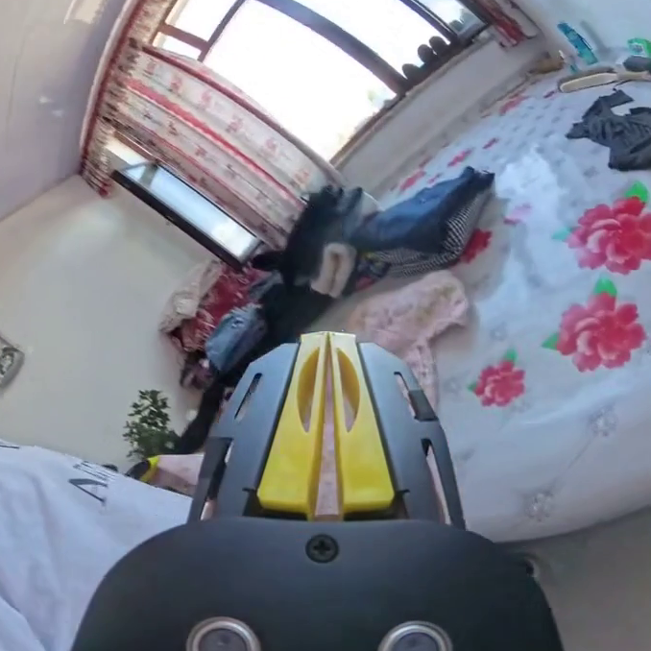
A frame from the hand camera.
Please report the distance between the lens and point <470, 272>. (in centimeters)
58.9
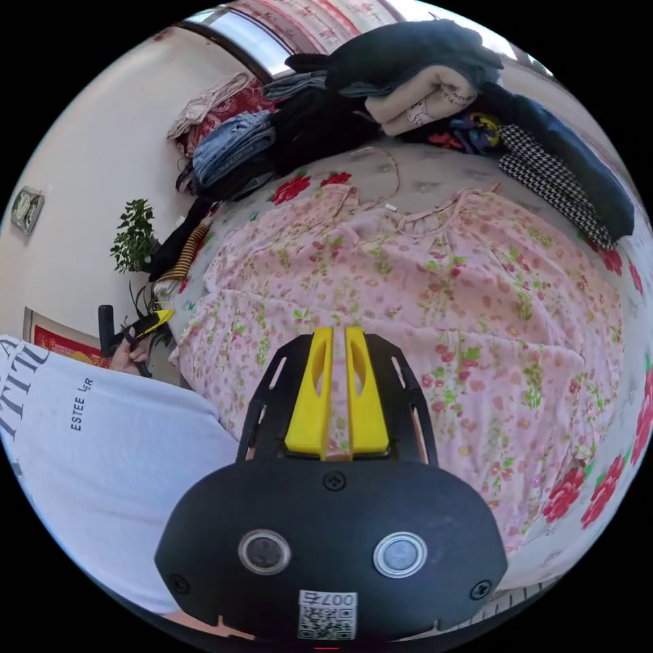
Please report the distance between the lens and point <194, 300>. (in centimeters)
52.9
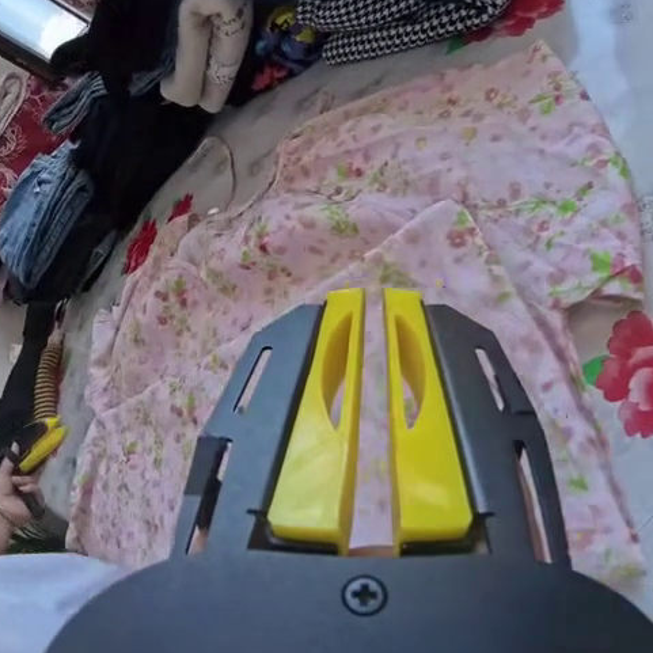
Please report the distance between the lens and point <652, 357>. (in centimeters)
17.3
